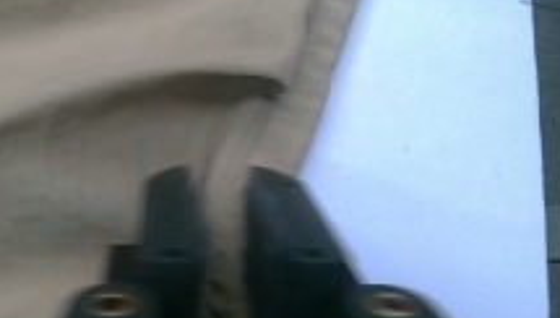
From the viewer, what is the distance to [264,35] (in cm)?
13.8

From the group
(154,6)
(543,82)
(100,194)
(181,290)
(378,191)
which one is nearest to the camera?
(181,290)

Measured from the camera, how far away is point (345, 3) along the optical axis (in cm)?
15.4

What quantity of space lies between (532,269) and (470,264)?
1.3 centimetres

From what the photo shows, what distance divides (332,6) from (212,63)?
1.55 inches

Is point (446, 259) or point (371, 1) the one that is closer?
point (446, 259)

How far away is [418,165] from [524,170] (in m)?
0.024

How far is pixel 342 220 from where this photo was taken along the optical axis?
12.5 centimetres

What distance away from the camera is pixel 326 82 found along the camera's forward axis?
13.3 centimetres

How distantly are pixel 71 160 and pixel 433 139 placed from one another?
84mm

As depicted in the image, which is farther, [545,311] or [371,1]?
[371,1]

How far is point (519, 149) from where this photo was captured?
14.4 centimetres

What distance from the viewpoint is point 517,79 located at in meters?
0.158

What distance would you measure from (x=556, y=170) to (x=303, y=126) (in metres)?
1.120

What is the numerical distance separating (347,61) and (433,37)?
29mm

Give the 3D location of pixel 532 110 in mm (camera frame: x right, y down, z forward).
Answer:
(60, -11, 152)

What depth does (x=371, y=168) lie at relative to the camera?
13.4 cm

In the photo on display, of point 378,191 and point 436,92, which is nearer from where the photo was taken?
point 378,191

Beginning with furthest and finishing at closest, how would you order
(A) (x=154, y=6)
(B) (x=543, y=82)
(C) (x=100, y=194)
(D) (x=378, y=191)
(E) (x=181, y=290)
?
1. (B) (x=543, y=82)
2. (A) (x=154, y=6)
3. (D) (x=378, y=191)
4. (C) (x=100, y=194)
5. (E) (x=181, y=290)

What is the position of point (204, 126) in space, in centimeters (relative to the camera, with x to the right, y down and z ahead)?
(-1.7, -0.7, 12.5)

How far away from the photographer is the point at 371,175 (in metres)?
0.133

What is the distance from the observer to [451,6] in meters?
0.173

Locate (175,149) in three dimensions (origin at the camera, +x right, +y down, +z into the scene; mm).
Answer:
(-23, -2, 121)
